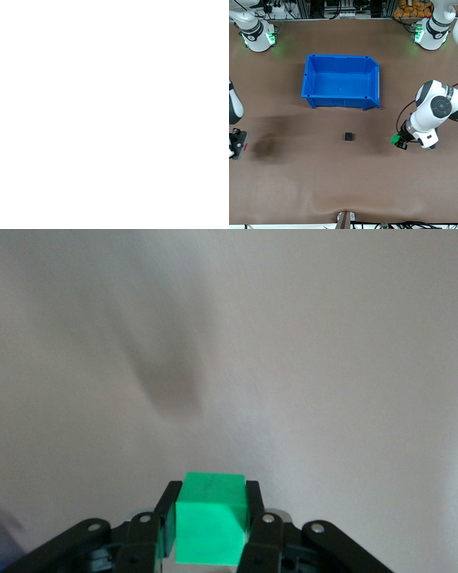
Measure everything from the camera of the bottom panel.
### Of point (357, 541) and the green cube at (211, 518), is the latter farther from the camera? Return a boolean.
False

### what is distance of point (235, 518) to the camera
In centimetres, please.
12.6cm

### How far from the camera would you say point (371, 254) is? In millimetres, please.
210mm

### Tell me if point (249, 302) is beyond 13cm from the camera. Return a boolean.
True

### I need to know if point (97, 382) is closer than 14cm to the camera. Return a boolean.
False

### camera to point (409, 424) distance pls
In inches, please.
10.3in

